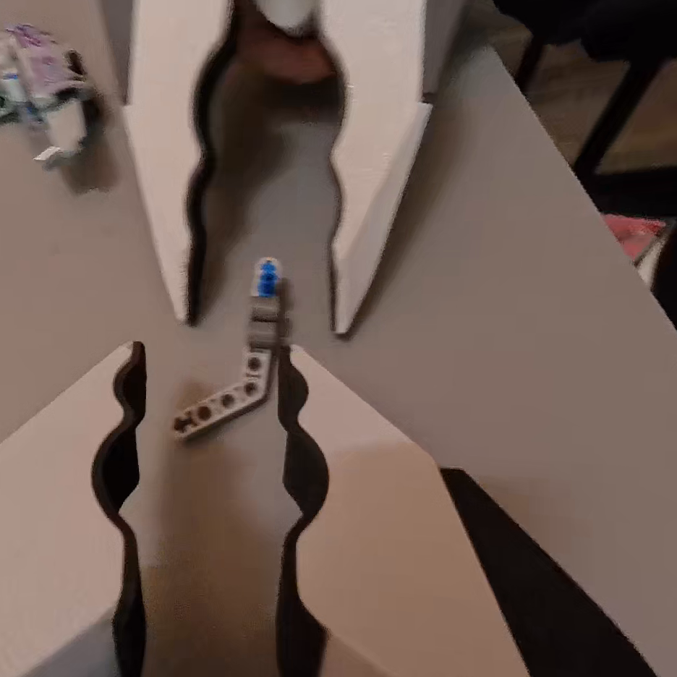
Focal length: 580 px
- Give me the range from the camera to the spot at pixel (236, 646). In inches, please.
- I'd estimate 5.5 in.
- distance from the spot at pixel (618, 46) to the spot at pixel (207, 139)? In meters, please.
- I get 0.205 m.
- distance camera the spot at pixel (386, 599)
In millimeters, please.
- Estimated at 73 mm.
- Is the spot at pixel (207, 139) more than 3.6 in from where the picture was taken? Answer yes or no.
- yes
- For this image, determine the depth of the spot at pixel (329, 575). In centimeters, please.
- Looks like 7.5 cm.
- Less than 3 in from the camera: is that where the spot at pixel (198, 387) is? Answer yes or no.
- no
